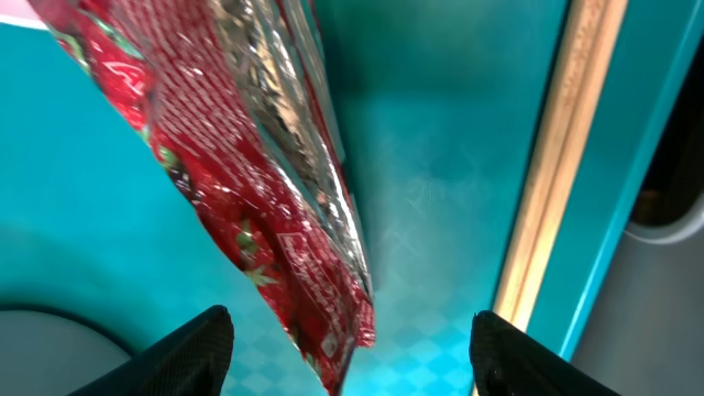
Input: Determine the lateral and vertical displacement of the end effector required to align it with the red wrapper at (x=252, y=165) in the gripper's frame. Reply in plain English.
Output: In the tool frame, pointing the fingers straight at the red wrapper at (x=252, y=165) calls for a shift of 2.2 centimeters left and 4.3 centimeters up.
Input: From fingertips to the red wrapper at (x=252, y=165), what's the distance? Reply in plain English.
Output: From the end effector fingertips to the red wrapper it is 4.9 centimeters.
